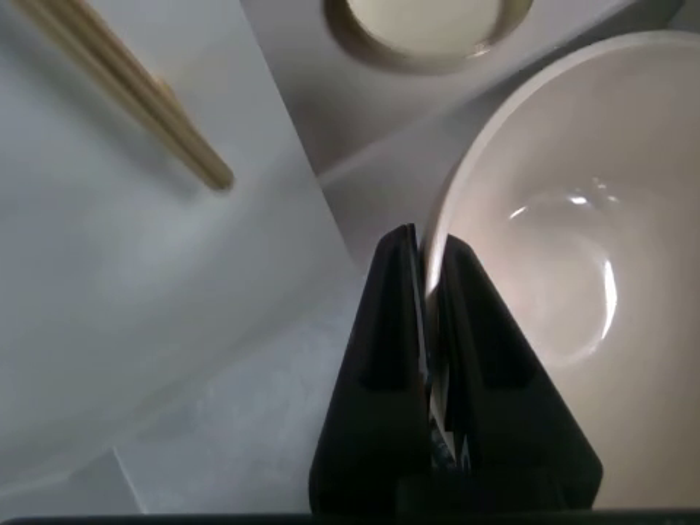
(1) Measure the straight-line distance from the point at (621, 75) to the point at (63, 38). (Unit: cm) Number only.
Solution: 13.7
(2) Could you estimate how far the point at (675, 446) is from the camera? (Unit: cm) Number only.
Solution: 14.9
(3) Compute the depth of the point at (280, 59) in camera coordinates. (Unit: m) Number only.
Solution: 0.376
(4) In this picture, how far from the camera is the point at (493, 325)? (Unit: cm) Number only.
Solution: 8.4
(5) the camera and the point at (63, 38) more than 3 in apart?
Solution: yes
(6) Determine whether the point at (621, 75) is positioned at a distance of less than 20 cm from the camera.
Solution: yes
